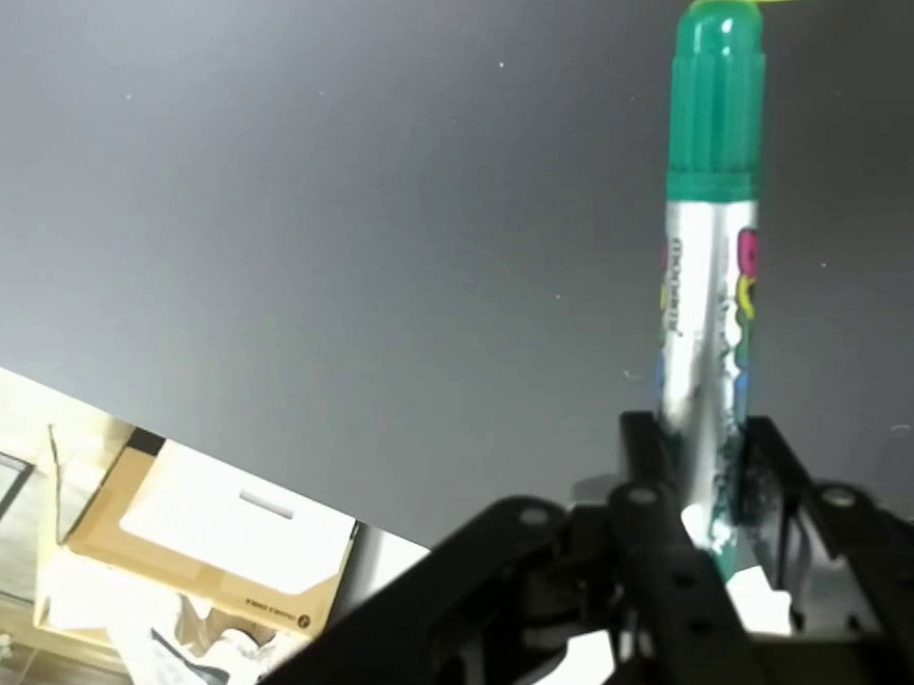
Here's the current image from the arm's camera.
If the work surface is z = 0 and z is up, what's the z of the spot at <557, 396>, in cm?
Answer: 0.0
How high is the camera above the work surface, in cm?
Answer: 23.4
